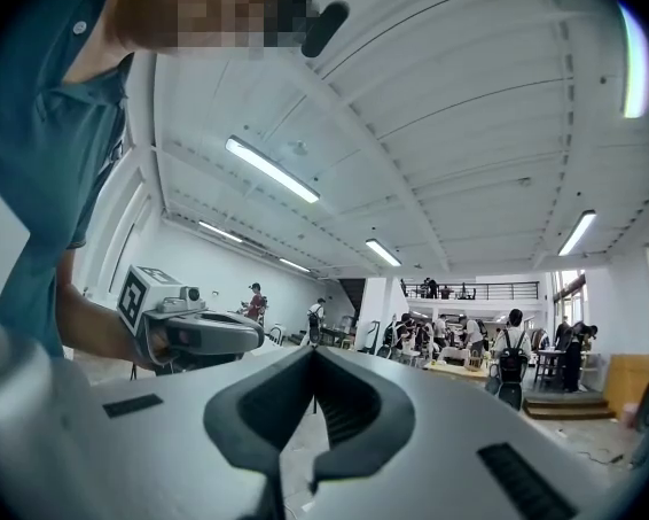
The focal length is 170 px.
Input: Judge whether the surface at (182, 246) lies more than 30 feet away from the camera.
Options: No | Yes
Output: No
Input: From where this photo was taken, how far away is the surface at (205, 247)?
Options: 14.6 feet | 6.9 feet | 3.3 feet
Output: 14.6 feet
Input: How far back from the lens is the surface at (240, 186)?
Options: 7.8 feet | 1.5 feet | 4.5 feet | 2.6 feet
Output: 7.8 feet
